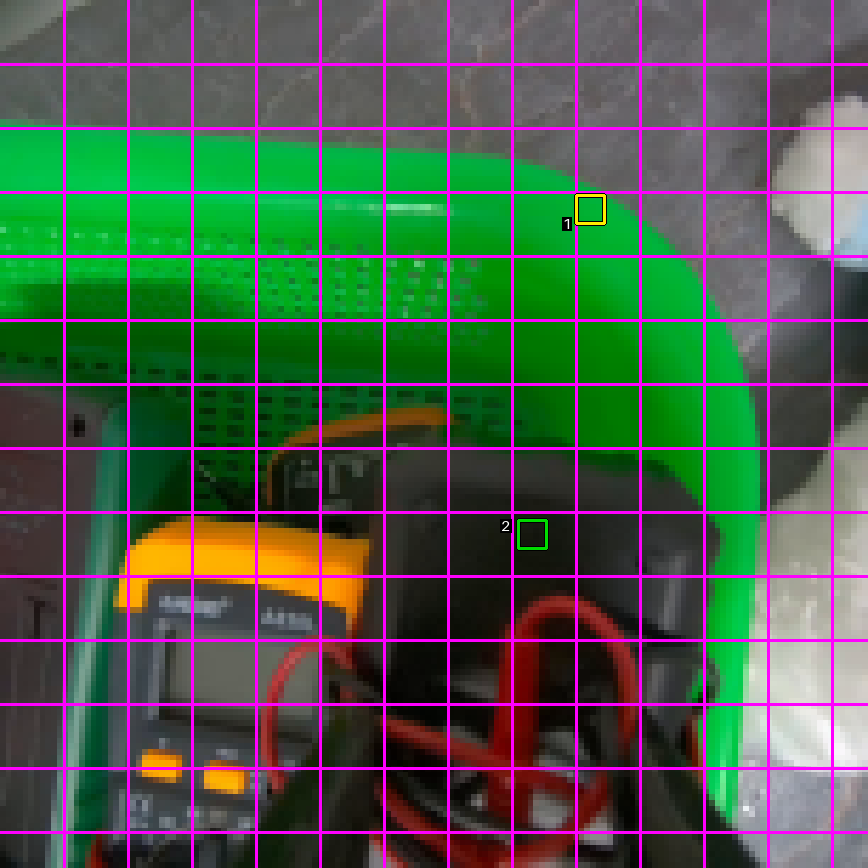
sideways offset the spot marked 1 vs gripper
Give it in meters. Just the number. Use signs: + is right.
0.019
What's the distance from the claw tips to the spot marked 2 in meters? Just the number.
0.031
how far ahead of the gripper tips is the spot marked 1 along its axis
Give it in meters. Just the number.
0.063
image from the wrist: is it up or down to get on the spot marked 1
up
